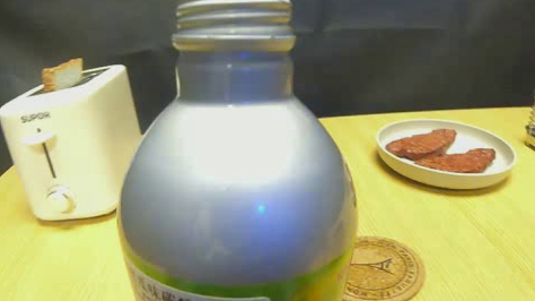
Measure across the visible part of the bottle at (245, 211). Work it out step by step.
Real span ~ 5.6 cm
Opposite edges: (123, 183), (356, 237)
Span in the image = sqrt((356 - 123)**2 + (237 - 183)**2) = 239 px
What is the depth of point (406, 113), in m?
0.680
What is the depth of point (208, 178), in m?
0.073
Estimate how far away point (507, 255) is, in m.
0.272
